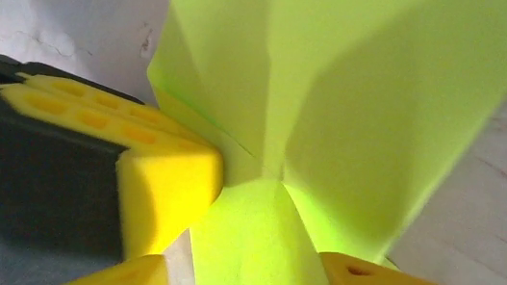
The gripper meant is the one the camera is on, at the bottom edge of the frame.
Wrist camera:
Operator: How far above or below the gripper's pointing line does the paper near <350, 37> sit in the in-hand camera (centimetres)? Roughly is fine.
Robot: up: 5 cm
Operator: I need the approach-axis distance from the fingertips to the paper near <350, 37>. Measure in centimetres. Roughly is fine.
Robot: 2 cm
